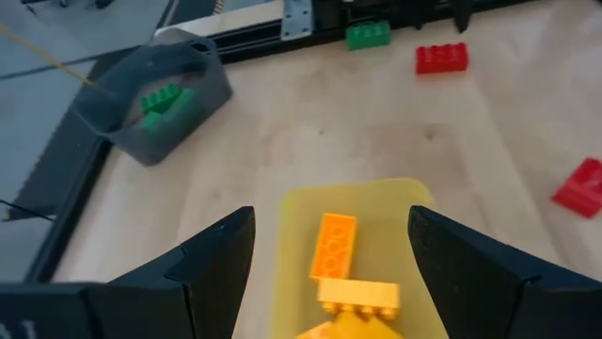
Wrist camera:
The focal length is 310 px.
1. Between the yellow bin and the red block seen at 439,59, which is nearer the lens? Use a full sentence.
Looking at the red block seen at 439,59 and the yellow bin, the camera sits closer to the yellow bin.
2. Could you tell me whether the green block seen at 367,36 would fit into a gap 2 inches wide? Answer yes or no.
Yes
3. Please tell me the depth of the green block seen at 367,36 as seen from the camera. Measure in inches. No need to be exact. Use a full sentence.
Relative to the camera, the green block seen at 367,36 sits at a depth of 18 inches.
